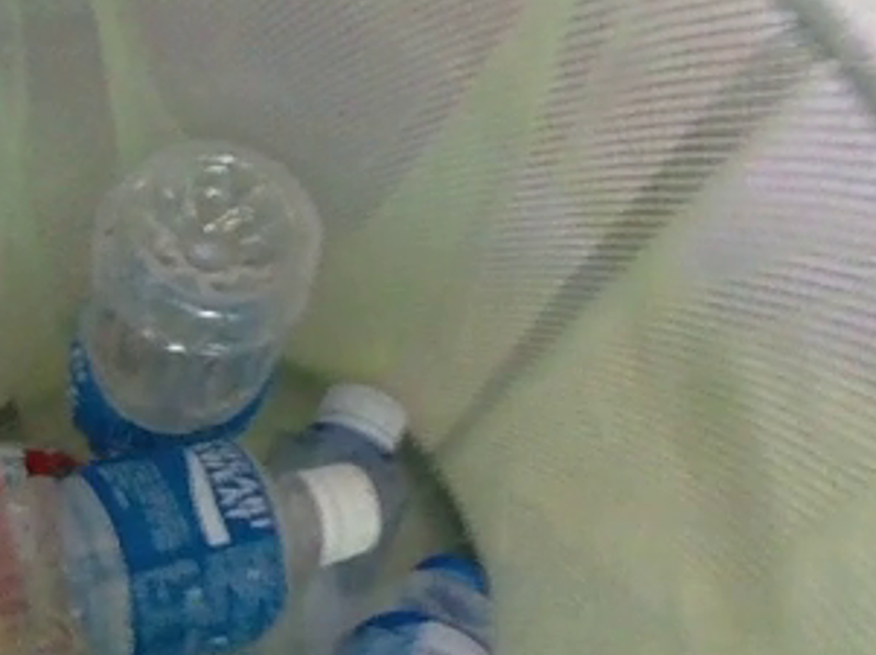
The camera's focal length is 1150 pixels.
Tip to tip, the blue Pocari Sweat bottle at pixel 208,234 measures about 9.0 centimeters.
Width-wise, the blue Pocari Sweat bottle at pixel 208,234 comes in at 5.6 centimeters.
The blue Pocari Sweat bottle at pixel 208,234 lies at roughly 30.9 centimeters from the camera.
